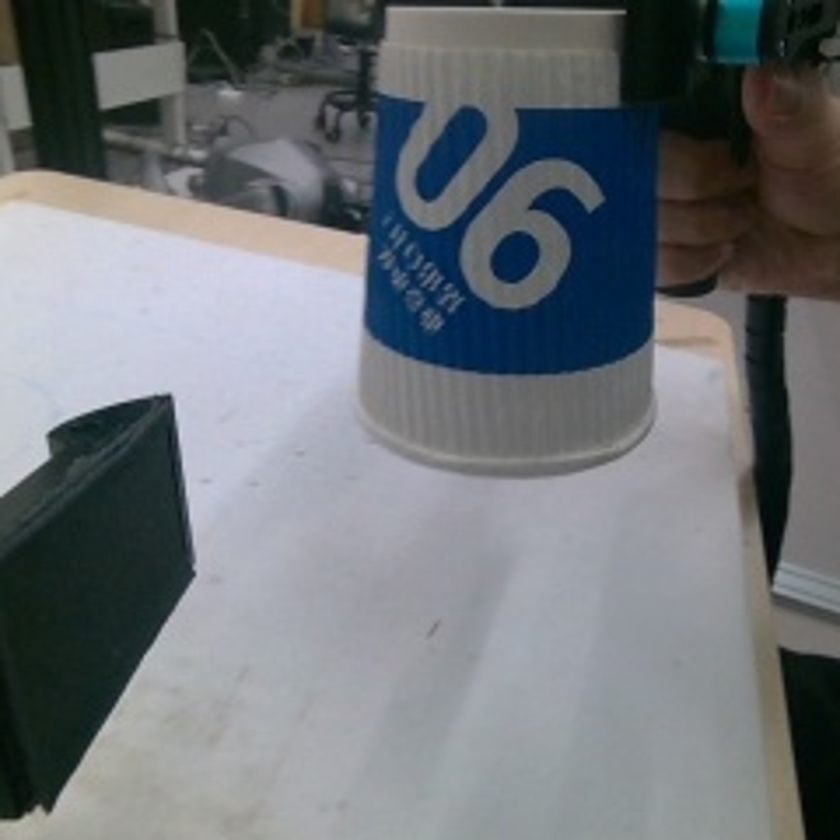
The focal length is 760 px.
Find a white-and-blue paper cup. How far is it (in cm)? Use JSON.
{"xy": [505, 351], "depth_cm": 15.8}
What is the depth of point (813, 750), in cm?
34.0
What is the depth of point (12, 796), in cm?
6.5
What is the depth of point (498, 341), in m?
0.16
